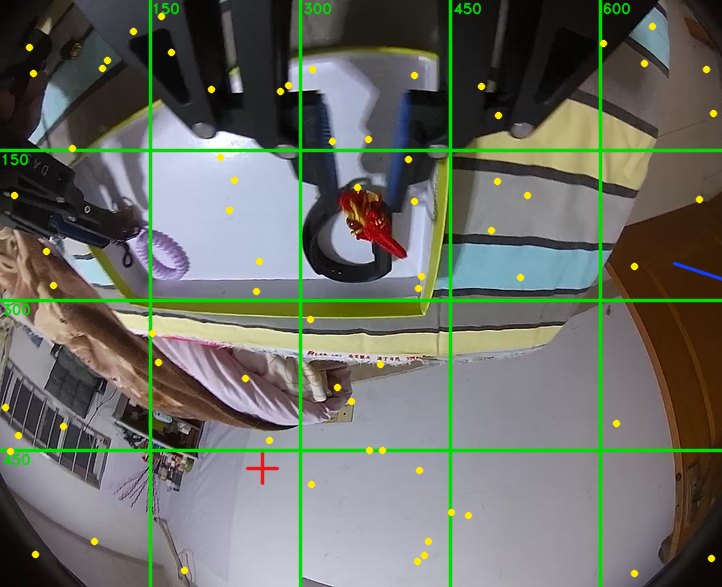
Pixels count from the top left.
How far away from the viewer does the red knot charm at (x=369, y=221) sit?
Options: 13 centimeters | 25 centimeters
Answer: 13 centimeters
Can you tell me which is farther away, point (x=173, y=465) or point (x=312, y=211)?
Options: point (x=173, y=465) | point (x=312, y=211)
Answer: point (x=173, y=465)
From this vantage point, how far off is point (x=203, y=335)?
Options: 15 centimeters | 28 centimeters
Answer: 28 centimeters
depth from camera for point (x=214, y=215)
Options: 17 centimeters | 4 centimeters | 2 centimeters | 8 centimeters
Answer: 17 centimeters
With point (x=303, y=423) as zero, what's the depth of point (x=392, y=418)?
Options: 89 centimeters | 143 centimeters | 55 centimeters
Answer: 55 centimeters
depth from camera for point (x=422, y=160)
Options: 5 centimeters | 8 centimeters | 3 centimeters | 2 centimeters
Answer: 8 centimeters
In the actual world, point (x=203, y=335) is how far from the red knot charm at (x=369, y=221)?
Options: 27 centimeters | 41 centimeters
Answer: 27 centimeters
